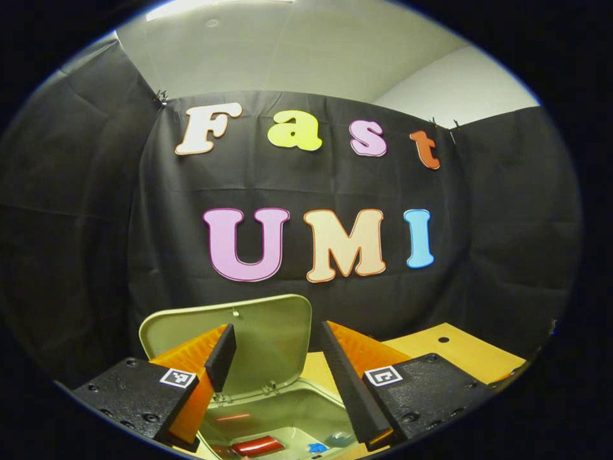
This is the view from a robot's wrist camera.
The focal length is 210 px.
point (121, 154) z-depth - 16 inches
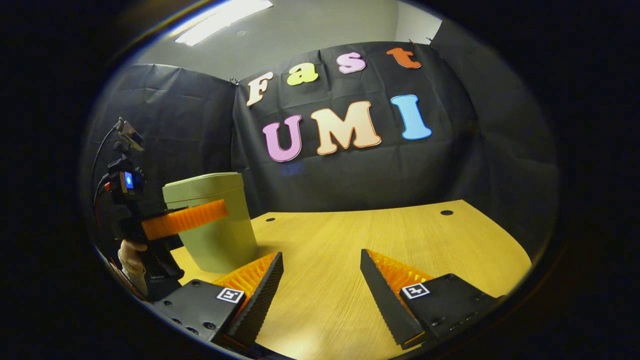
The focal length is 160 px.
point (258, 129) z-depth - 39 inches
